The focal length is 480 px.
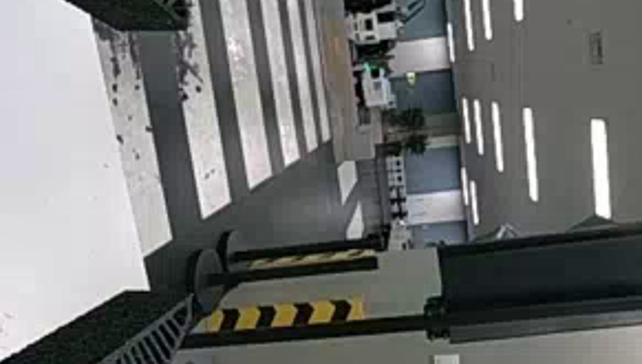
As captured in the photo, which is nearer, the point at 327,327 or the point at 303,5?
the point at 327,327

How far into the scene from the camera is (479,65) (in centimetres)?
923.4

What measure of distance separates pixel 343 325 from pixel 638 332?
154.4cm

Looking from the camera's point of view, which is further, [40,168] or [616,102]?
[616,102]

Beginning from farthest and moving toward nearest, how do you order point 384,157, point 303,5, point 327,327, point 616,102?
point 384,157 > point 303,5 > point 616,102 > point 327,327

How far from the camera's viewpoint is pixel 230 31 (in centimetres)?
319.7

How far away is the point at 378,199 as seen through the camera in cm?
1232.8

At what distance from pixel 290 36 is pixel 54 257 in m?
4.508

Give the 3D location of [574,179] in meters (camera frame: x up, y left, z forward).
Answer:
(0.019, -2.510, 4.508)

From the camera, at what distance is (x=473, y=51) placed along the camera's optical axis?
9.805 metres

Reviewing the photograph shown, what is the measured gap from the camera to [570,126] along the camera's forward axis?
4.442 metres

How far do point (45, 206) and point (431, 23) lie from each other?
12.528m

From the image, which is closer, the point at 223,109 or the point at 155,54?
the point at 155,54

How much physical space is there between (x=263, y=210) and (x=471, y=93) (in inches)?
340.88

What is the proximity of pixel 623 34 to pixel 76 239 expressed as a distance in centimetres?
370.8

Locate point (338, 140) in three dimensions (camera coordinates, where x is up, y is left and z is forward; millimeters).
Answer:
(582, -258, 6600)

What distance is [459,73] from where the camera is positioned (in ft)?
37.625

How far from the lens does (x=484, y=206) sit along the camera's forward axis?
10644 mm

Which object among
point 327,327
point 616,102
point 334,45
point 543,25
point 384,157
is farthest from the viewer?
point 384,157

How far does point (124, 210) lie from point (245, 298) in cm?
201.6

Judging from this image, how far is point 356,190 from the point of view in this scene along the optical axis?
828.9cm

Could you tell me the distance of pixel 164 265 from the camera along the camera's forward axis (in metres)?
2.169

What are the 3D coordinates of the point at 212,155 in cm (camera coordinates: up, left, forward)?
(15.3, 59.9, 276.8)
